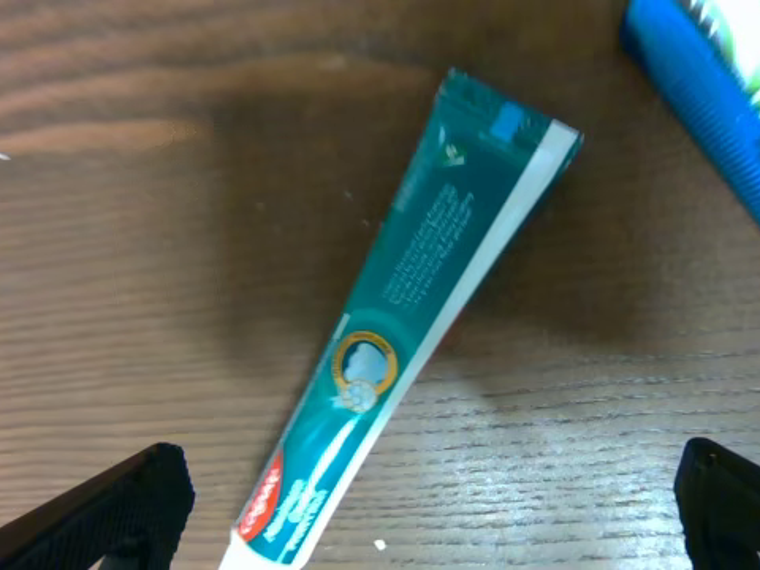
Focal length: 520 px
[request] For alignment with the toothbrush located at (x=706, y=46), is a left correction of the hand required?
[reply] no
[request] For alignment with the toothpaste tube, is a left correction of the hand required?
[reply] no
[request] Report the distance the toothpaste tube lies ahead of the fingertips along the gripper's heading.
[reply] approx. 44 mm
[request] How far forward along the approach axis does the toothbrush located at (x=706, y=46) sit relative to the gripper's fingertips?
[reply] approx. 42 mm
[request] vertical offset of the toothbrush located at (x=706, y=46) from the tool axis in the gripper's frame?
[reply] 70 mm up
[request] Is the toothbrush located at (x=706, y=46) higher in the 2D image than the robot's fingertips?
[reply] yes
